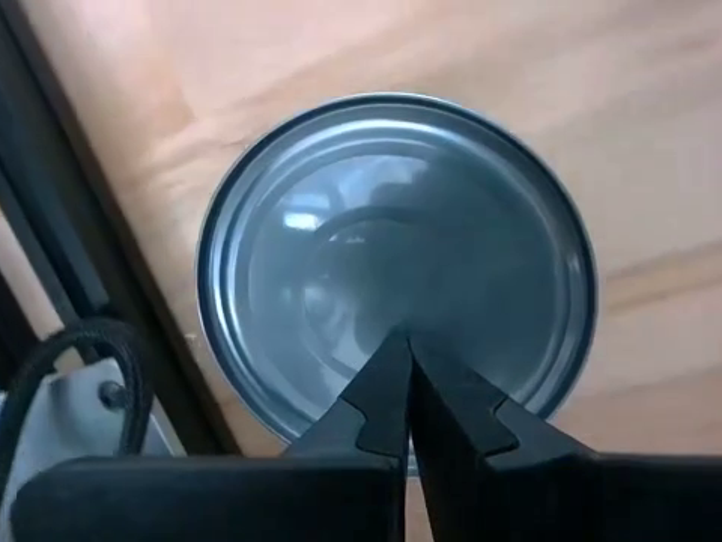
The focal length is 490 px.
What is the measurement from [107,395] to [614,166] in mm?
140

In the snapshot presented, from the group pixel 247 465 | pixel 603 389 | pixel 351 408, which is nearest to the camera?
pixel 247 465

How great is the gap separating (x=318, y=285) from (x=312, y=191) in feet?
0.074

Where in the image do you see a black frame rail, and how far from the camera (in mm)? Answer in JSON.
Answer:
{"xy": [23, 173], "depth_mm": 128}

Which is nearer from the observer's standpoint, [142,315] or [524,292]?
[524,292]

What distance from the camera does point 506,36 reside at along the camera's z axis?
0.335ft

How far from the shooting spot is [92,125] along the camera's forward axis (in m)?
0.129

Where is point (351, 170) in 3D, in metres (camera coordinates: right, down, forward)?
(-0.002, -0.023, 0.112)

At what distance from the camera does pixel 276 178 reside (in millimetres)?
117

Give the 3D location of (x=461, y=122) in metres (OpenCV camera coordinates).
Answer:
(0.022, -0.032, 0.105)

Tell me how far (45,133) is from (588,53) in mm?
133

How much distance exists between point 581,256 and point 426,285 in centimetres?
3.5

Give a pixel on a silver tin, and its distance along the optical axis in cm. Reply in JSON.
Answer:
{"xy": [396, 226], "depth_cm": 11.3}

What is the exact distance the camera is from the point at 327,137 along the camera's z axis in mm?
111

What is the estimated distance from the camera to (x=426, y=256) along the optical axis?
0.114m

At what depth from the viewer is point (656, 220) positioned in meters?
0.107

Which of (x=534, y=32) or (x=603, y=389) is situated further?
(x=603, y=389)

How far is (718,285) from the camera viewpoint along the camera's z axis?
0.108 meters

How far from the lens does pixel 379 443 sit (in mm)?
60
